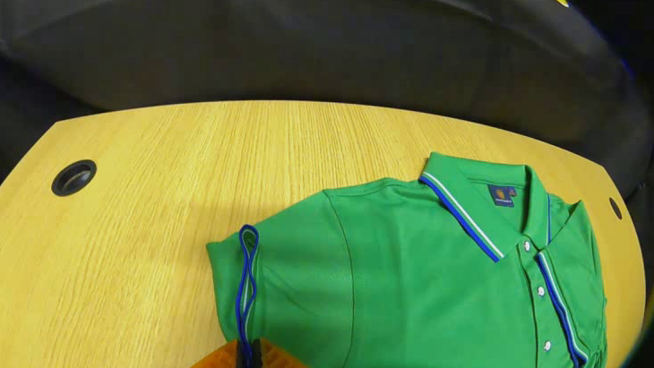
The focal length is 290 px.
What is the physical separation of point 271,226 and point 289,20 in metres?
0.242

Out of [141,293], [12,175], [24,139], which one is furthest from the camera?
[24,139]

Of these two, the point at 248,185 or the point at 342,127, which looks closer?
the point at 248,185

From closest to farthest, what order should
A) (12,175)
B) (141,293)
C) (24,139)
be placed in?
(141,293) → (12,175) → (24,139)

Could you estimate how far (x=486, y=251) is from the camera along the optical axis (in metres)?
0.200

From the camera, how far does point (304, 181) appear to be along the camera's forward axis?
0.754 feet

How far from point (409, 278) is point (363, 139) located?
163mm

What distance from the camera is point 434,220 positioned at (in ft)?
0.711

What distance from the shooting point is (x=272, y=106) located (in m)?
0.314

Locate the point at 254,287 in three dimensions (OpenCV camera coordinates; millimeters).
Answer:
(-40, 69, 152)

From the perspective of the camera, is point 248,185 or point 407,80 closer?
point 248,185

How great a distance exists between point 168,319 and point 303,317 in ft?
0.261

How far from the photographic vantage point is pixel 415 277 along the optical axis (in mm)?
178

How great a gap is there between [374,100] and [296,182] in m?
0.182

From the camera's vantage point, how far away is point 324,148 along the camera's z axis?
10.48 inches

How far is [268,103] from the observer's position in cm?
31.9

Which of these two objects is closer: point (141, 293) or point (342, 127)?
point (141, 293)

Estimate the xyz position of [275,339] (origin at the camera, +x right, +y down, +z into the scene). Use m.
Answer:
(-0.024, 0.097, 0.134)

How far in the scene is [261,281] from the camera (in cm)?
15.9

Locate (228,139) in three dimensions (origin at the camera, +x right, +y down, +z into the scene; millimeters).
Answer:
(-92, -51, 260)

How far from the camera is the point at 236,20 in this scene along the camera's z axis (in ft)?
0.816

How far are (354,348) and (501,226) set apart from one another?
0.570ft

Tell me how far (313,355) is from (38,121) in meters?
0.508
